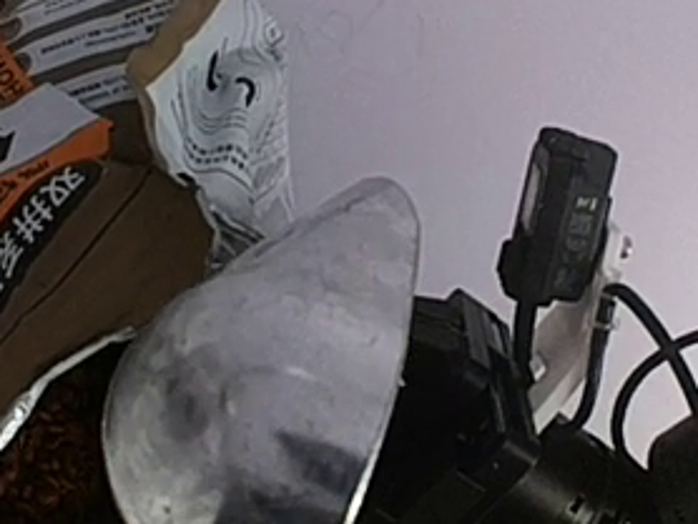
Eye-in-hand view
Quick check: how far is the point at (556, 204) from the point at (151, 472), in metres?
Answer:
Close to 0.175m.
Who's closer to the camera, the point at (151, 472) or the point at (84, 445)?
Answer:
The point at (151, 472) is closest.
Estimate depth: the point at (69, 482). (Unit: metres)
Answer:
Somewhere near 0.260m.
